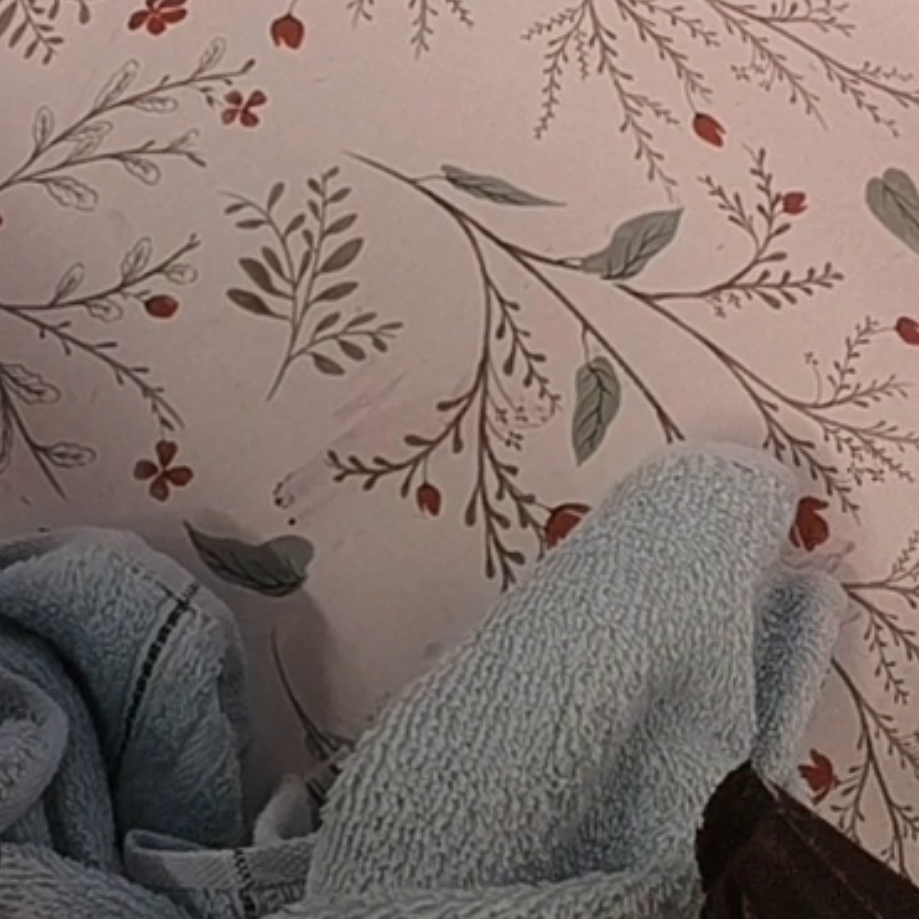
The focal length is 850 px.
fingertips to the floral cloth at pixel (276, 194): 14.5 cm
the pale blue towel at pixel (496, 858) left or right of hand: Right
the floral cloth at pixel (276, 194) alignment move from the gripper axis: Left: 1.5 cm, up: 4.9 cm
